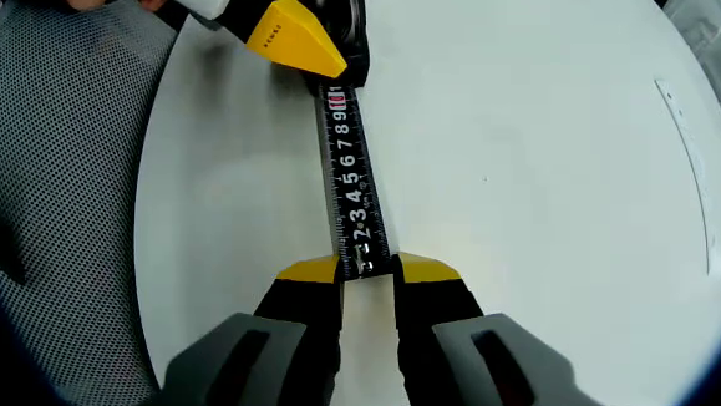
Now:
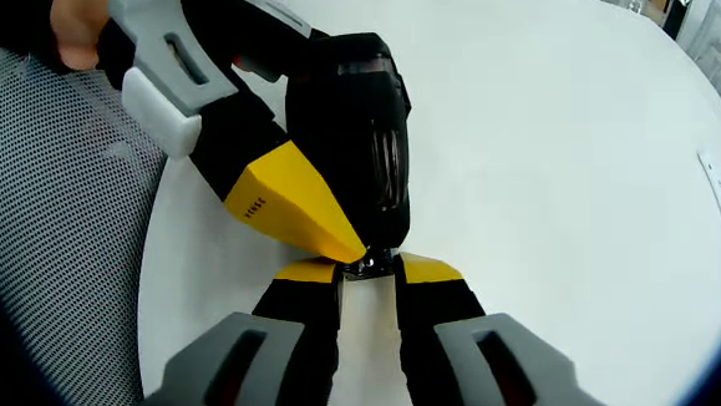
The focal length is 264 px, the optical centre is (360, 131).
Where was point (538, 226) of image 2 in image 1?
[478, 83]
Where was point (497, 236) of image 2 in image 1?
[440, 85]
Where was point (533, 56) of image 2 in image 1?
out of view
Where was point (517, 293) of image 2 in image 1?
[461, 130]
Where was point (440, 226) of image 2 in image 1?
[392, 75]
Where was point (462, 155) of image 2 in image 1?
[412, 31]
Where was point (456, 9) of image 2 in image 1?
out of view
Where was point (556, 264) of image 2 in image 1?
[496, 114]
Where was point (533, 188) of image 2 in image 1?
[473, 57]
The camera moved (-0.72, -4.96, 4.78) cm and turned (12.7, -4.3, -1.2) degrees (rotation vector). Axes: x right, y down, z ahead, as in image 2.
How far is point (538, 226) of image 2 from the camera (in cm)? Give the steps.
Same point in image 1: (478, 83)
Lens distortion: too large to triangulate
Depth by eye ≈ 12.2 cm
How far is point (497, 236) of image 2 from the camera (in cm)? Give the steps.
Same point in image 1: (440, 85)
Lens distortion: too large to triangulate
Depth by eye ≈ 12.3 cm
